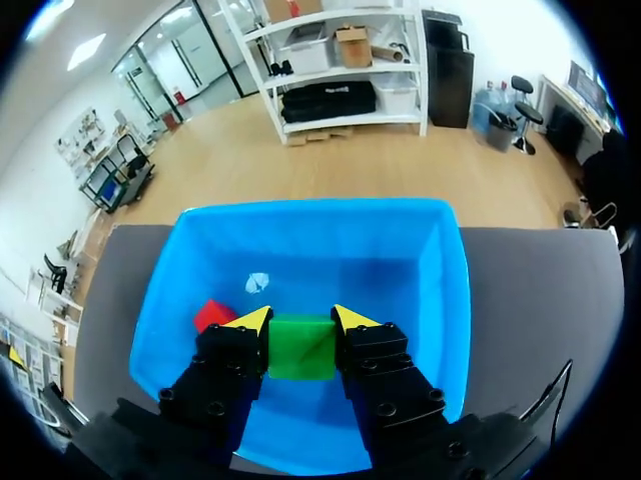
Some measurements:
the depth at the red cube at pixel (212, 313)?
The camera is 6 inches from the red cube at pixel (212, 313).
Which of the two, the green cube at pixel (301, 347) or pixel (410, 68), is further from the camera?
Pixel (410, 68).
Quick one: depth of pixel (265, 147)?
Maybe 65 inches.
Pixel (383, 200) or pixel (140, 157): which one is nearer the camera?
Pixel (383, 200) is nearer the lens.
Judging by depth only, is pixel (133, 206) nearer to the viewer than pixel (424, 195)? Reply YES or NO.
NO
Give me the depth of pixel (431, 300).
It's 5 inches away.
Now find how far the green cube at pixel (301, 347) is from the red cube at pixel (212, 313).
Straight line: 4 inches.
Pixel (424, 195) is how far from pixel (383, 200)?
It's about 43 inches.
